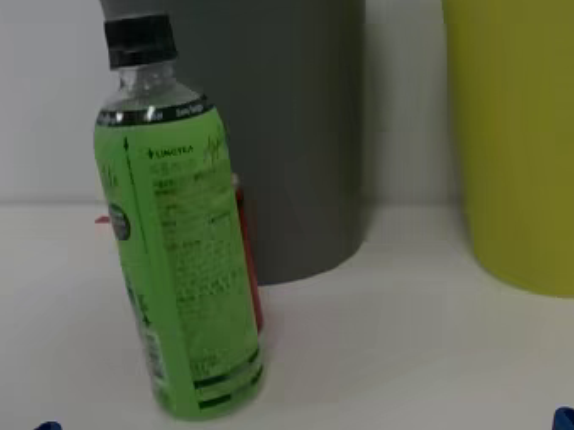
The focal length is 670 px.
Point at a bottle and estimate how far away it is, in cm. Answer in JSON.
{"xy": [163, 163], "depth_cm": 30.0}
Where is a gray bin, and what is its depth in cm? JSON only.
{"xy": [281, 58], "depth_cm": 43.0}
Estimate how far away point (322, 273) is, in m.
0.513
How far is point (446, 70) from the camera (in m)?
0.573
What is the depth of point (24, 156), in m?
0.729
